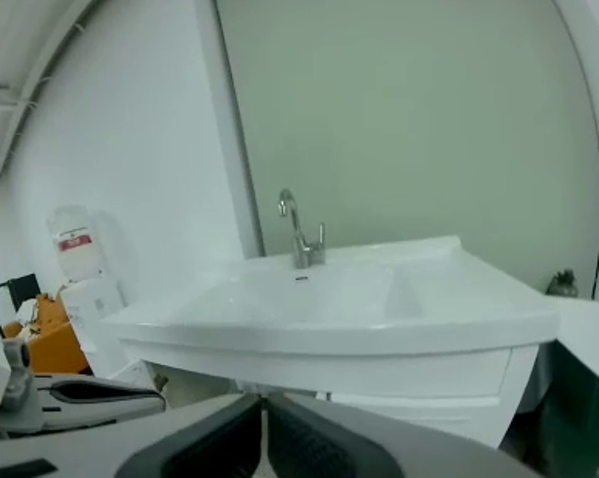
Operator: Compare the depth of the point at column 154, row 256 and the sink at column 352, row 297. Which is farther?
Robot: point at column 154, row 256
Operator: How distant is the point at column 440, row 364 from the sink at column 352, row 297? Measure in cm. Digits only.
Robot: 39.5
Operator: Tell me the distance from the camera to the point at column 440, row 364. Measure in cm. Digits only.
Robot: 29.7
Operator: Between the point at column 130, row 218 and the point at column 90, row 389, how far is it? Measure in cm. Digits only.
Robot: 123.3
